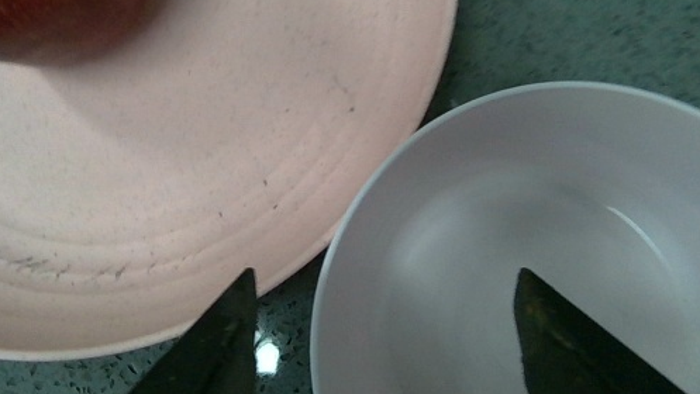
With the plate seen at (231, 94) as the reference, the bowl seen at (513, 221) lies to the right in the picture.
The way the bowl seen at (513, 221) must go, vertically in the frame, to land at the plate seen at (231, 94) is up.
